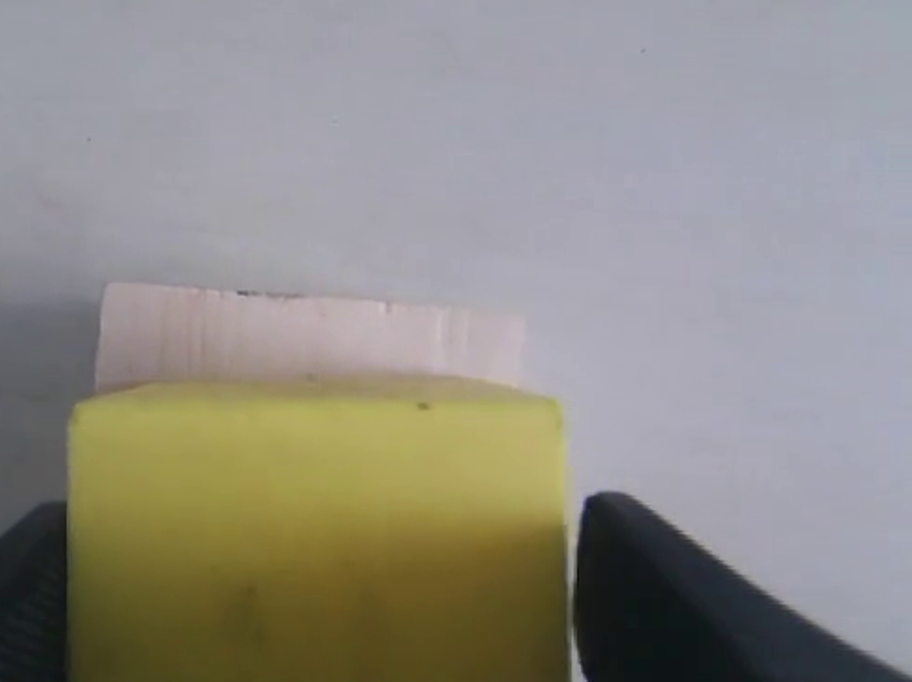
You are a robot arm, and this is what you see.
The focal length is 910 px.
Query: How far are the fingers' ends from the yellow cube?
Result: ~2.2 cm
